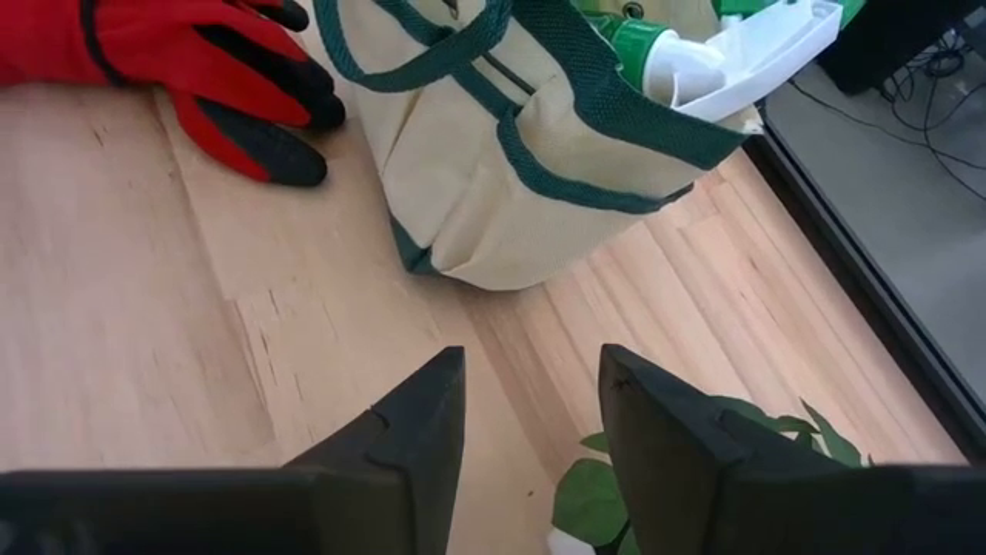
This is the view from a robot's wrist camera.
The glove near (207, 47) on the left side of the tool? (yes/no)
yes
Distance from the jaw tips to the bag near (529, 154) along the approach axis? No need to be exact. Say it as you would aloud.
ten centimetres
What vertical offset, in the gripper frame, lies between the bag near (529, 154) and the gripper's approach axis? No need to be exact. Say it as you would aloud.
three centimetres up
30 centimetres forward along the gripper axis — would that still leave it short of the glove near (207, 47)? (yes/no)
no
